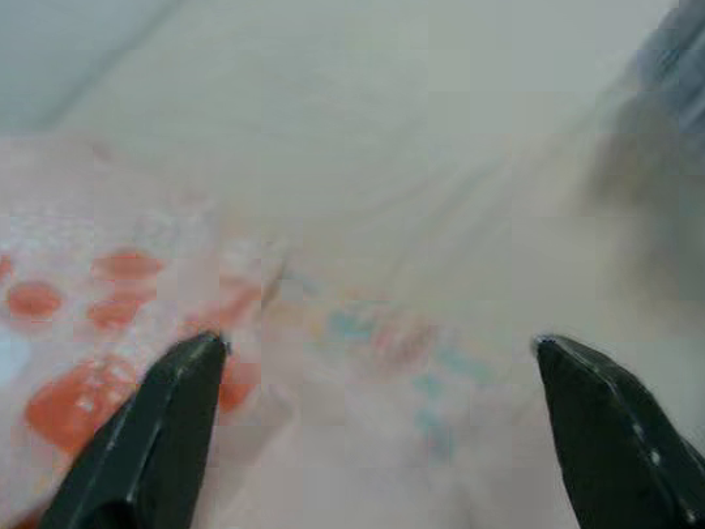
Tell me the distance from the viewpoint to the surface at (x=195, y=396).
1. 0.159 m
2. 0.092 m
2
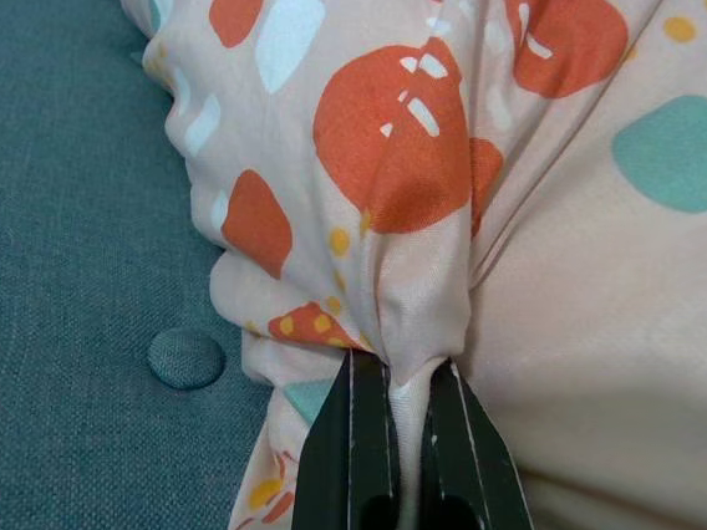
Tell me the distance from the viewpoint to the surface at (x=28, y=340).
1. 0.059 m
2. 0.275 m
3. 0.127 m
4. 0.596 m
3
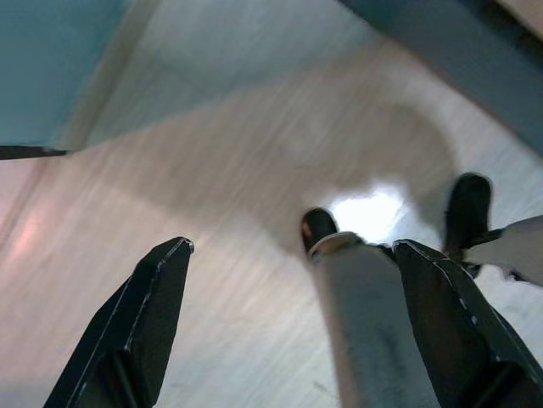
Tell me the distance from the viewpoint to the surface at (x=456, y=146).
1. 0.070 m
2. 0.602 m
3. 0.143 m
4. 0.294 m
2
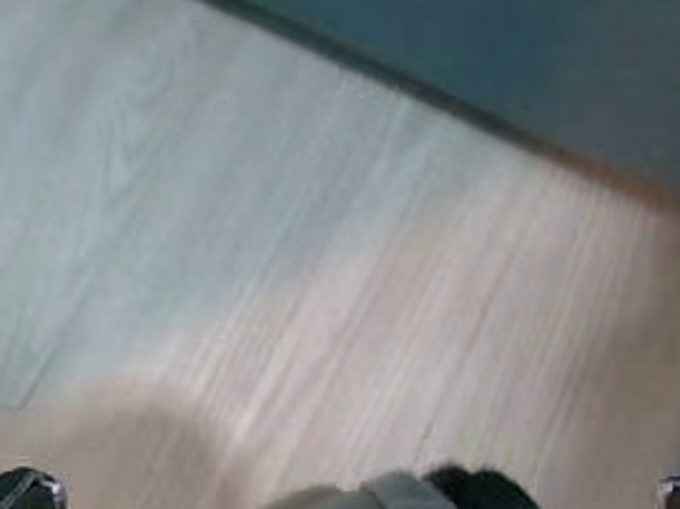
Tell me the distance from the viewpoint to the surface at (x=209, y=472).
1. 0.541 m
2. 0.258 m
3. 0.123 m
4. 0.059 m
1
